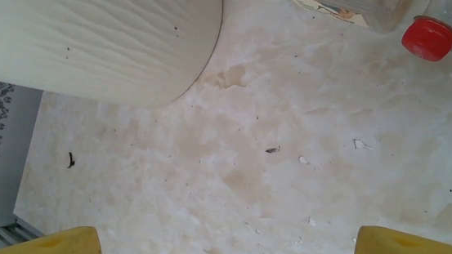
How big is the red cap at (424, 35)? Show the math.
Real span ≈ 3.0 cm
Endpoints: (410, 26), (449, 52)
Span in pixels = sqrt((449 - 410)^2 + (52 - 26)^2) = 47 px
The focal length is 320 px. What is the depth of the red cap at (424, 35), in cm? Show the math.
Distance = focal length * real span / span in pixels = 320 * 3.0 / 47 = 20.4 cm
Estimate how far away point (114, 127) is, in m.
0.489
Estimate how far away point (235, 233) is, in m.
0.321
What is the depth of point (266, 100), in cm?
33.0
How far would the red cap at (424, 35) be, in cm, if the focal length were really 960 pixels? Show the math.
Distance = focal length * real span / span in pixels = 960 * 3.0 / 47 = 61.3 cm
